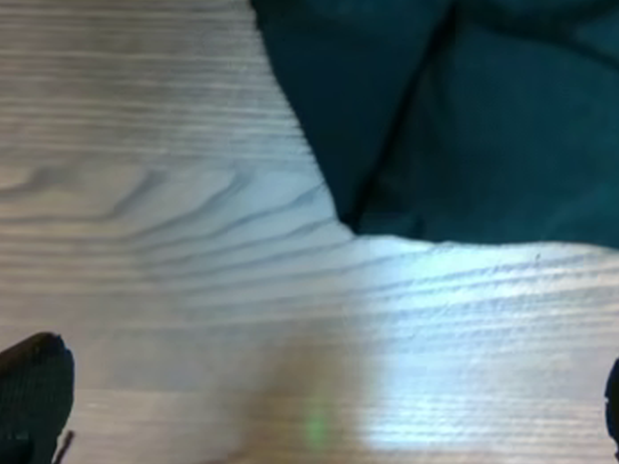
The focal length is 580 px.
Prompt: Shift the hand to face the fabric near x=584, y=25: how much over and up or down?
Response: 2.8in right, 1.4in up

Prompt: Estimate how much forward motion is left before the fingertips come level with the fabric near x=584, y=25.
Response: 3.8in

